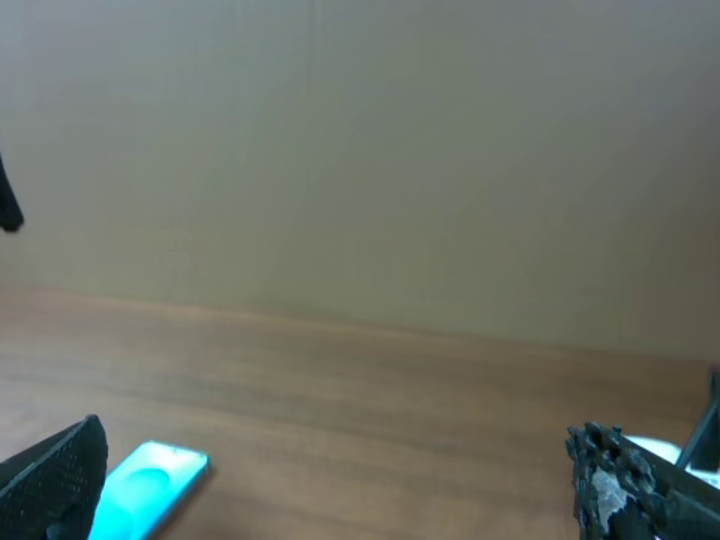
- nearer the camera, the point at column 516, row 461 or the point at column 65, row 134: The point at column 516, row 461
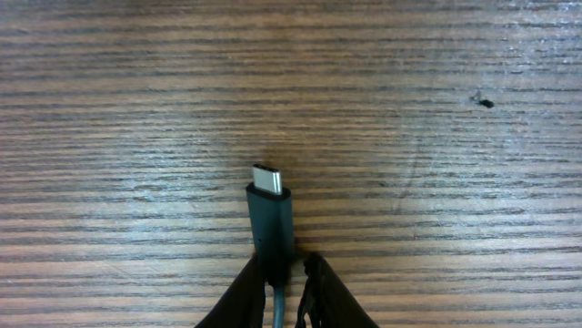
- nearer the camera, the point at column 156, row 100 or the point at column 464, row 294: The point at column 156, row 100
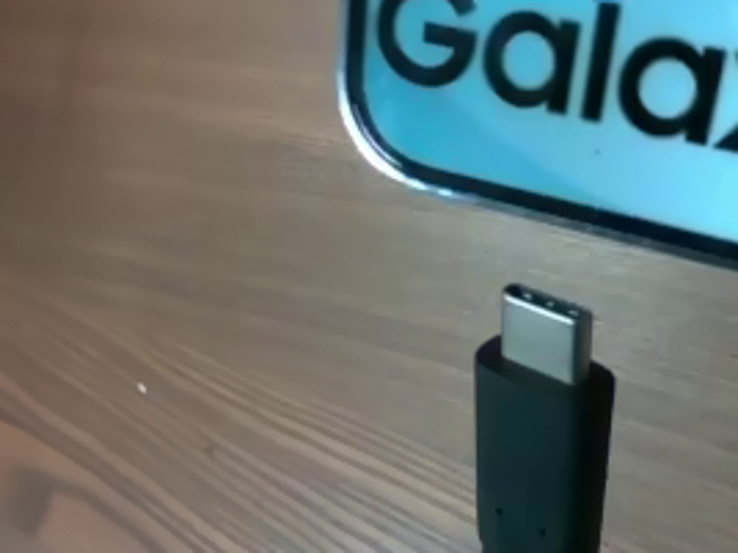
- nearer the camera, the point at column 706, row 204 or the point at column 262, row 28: The point at column 706, row 204
